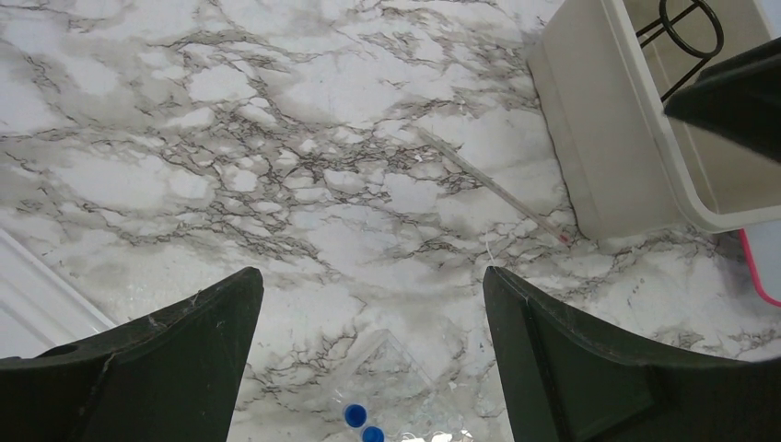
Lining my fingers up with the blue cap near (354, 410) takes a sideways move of 1.8 cm left.
